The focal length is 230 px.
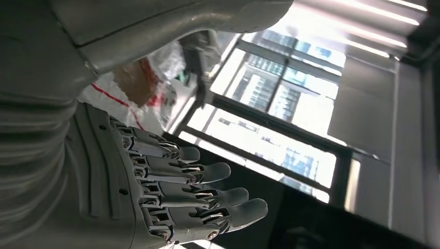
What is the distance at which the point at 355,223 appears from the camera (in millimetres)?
279

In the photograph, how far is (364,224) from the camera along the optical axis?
0.909ft
